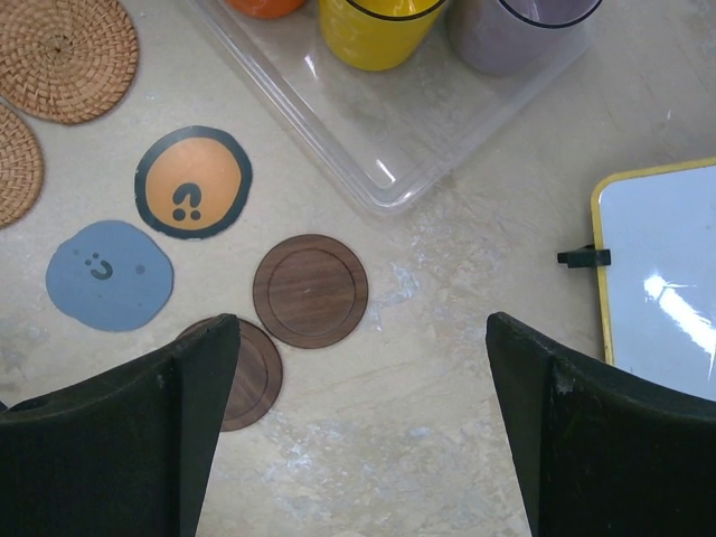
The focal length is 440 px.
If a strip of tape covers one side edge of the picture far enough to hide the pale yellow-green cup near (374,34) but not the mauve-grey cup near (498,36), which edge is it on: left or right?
left

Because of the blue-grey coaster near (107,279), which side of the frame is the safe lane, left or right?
right

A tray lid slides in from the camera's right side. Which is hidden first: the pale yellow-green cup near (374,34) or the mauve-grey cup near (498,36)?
the mauve-grey cup

